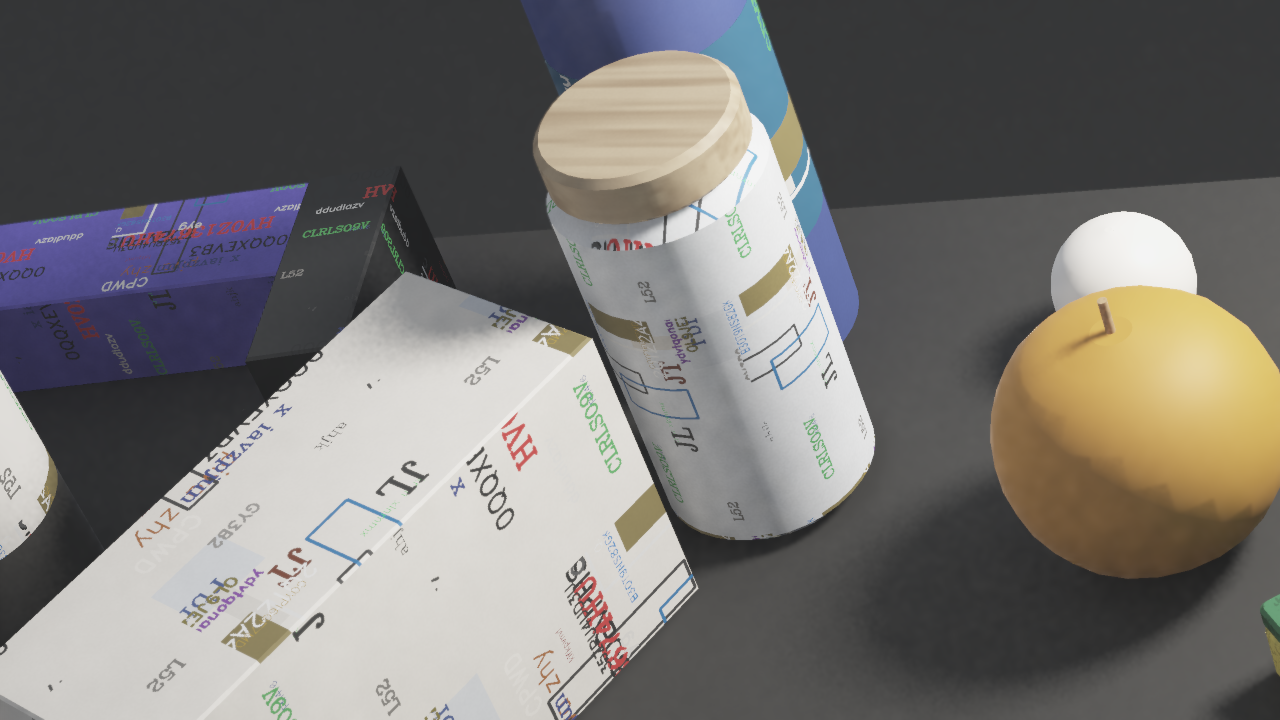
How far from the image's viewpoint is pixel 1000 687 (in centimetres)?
80.9

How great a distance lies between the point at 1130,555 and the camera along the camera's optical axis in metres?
0.790

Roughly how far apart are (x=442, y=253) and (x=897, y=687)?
0.269 meters

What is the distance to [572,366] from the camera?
81.0 centimetres

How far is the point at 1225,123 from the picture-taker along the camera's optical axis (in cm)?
203.9

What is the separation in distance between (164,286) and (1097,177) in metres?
1.136

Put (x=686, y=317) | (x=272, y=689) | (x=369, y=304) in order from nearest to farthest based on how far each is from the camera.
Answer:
(x=272, y=689) < (x=686, y=317) < (x=369, y=304)

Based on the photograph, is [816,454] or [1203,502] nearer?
[1203,502]

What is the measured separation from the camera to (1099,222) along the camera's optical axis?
87.1 centimetres

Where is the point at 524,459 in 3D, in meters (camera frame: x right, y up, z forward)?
(-0.029, -0.025, 0.806)

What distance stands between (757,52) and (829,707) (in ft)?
0.594

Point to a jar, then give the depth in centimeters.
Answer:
(704, 294), 81.5 centimeters

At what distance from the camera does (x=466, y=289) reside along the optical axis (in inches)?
39.60

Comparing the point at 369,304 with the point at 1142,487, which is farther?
the point at 369,304

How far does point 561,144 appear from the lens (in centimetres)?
81.4

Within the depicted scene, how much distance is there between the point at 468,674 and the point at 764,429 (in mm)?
103

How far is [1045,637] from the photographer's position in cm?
81.7

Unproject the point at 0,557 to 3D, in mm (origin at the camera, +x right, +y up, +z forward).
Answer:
(-182, -56, 909)
